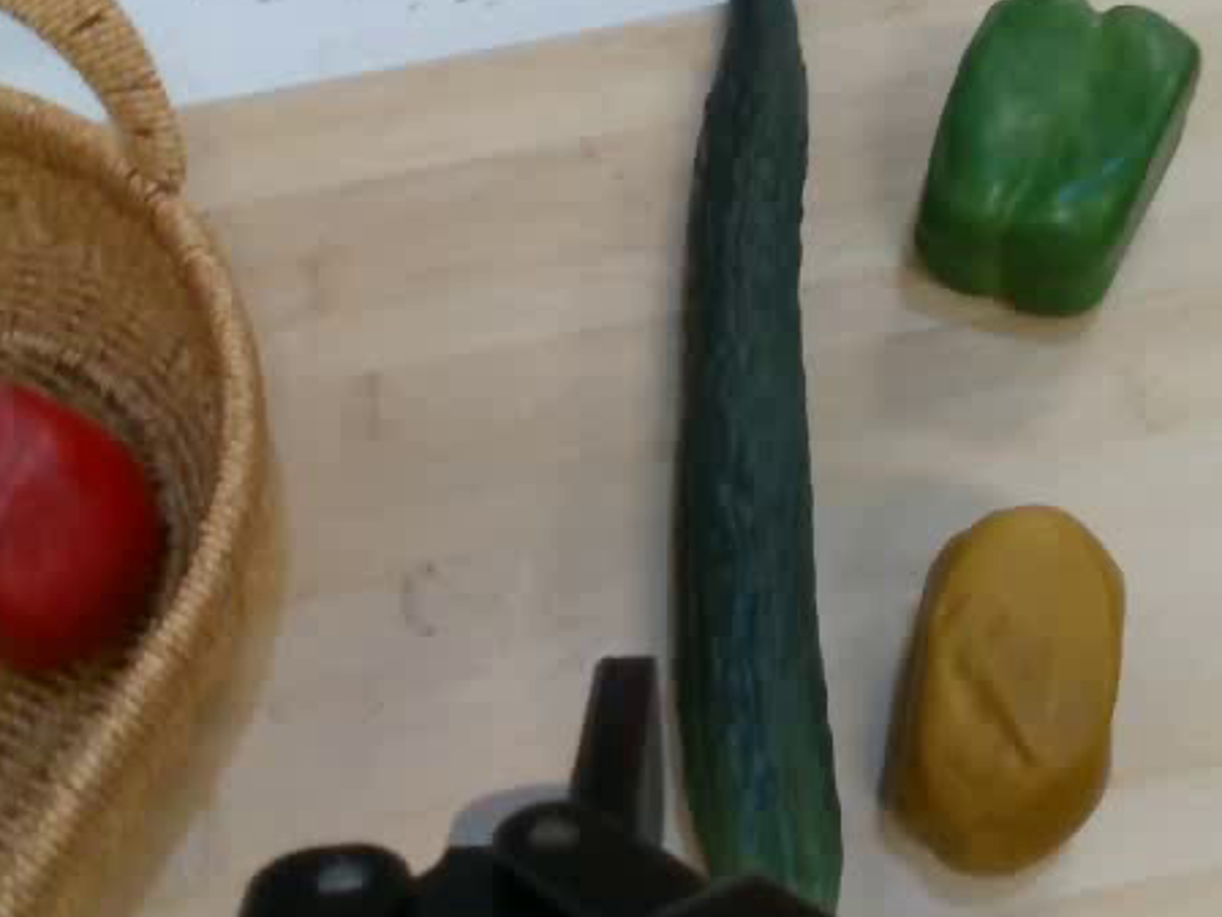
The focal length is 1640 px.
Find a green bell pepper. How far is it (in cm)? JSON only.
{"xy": [1057, 142], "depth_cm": 45.3}
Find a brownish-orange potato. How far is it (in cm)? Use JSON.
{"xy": [1011, 689], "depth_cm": 39.2}
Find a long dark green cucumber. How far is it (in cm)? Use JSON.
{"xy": [752, 423], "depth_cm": 45.0}
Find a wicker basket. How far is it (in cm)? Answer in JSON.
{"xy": [4, 912], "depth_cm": 36.9}
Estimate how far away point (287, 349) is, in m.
0.52
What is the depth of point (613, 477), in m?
0.49
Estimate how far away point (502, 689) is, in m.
0.46
